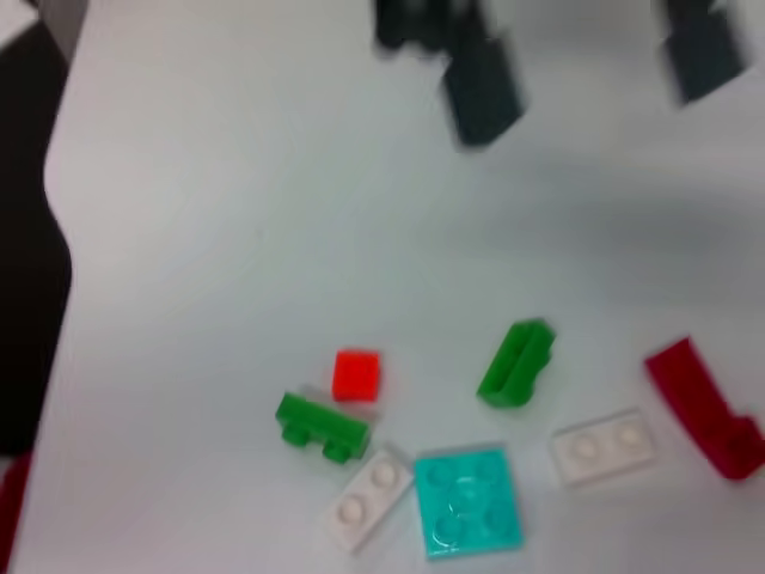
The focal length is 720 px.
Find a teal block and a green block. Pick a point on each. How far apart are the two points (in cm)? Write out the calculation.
Teal block: at (469, 507), depth ≈ 24.8 cm
Green block: at (306, 421), depth ≈ 25.8 cm
Offset across the image ≈ 6.3 cm
Depth offset = 25.8 - 24.8 = 1.0 cm
Total distance = √(offset across the image² + depth offset²) = √(6.3² + 1.0²) = 6.4 cm
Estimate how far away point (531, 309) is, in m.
0.288
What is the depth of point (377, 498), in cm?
25.1
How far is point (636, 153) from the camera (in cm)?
31.8
